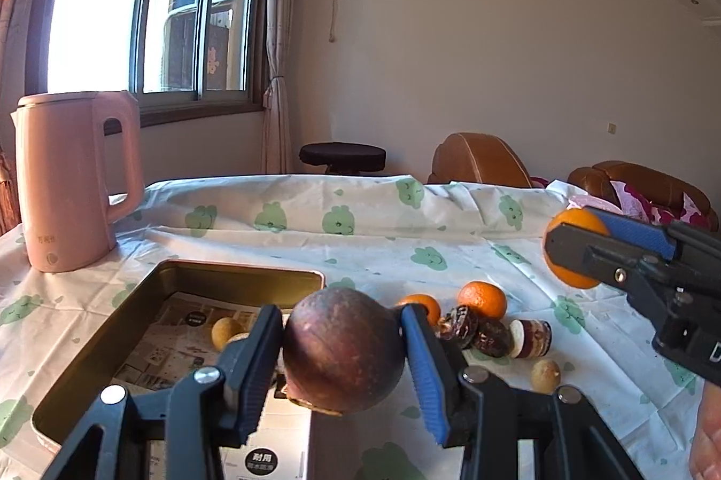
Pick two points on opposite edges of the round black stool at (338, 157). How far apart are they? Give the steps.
Actual span ≈ 58.3 cm
Edges: (299, 156), (385, 160)
Span in pixels = √((385 − 299)² + (160 − 156)²) = 86 px
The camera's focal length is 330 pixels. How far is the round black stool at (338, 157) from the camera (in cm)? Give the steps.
Distance = focal length × actual span ÷ span in pixels = 330 × 58.3 ÷ 86 = 223.7 cm
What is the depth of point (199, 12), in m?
1.455
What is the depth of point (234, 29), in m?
1.912
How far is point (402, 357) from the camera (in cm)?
10.6
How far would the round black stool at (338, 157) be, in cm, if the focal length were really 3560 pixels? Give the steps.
Distance = focal length × actual span ÷ span in pixels = 3560 × 58.3 ÷ 86 = 2413.3 cm
